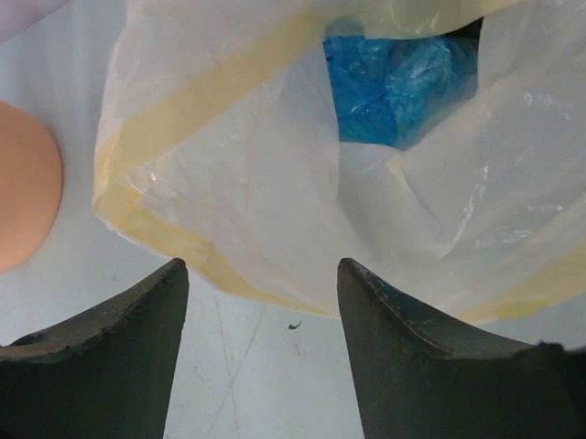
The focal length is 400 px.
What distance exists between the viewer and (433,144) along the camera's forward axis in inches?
9.75

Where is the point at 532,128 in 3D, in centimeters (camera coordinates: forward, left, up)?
(22.5, -13.0, 5.0)

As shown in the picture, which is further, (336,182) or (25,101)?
(25,101)

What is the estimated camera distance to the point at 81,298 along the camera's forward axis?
0.410 m

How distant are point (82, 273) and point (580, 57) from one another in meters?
0.452

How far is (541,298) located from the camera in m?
0.262

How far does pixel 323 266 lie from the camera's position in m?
0.316

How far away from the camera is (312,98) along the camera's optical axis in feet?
1.021

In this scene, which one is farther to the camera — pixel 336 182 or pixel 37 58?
pixel 37 58

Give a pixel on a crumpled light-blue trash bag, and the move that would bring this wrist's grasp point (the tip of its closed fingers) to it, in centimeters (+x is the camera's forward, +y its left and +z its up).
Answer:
(396, 87), offset (12.4, -8.3, 10.6)

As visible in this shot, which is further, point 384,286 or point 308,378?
point 308,378

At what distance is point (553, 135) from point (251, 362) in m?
0.264

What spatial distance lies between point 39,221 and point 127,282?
137mm

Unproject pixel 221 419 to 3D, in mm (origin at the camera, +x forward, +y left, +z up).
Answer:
(330, 61, -170)

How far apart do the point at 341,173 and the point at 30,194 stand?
0.333 metres

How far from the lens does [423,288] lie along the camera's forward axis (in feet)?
0.946

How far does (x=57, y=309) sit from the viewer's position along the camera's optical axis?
16.58 inches

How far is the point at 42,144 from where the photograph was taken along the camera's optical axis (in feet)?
1.398
